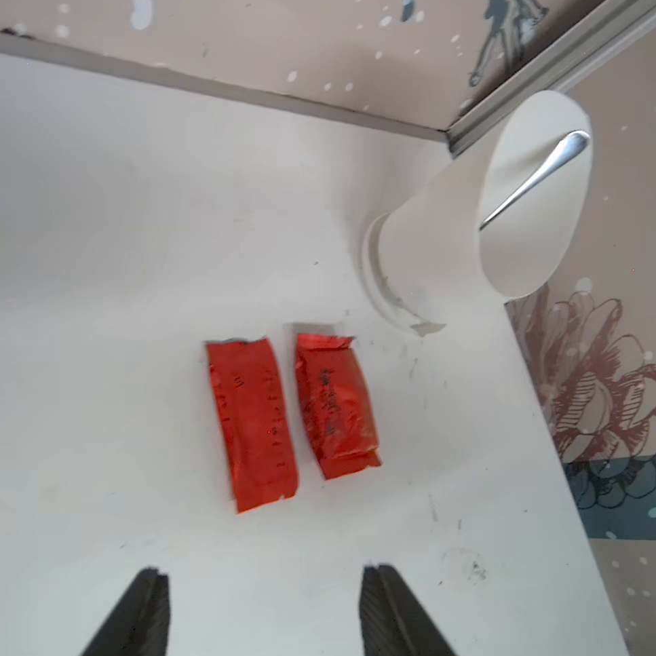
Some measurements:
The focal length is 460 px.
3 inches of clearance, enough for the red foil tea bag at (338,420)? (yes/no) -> yes
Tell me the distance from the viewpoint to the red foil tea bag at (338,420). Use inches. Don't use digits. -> thirteen inches
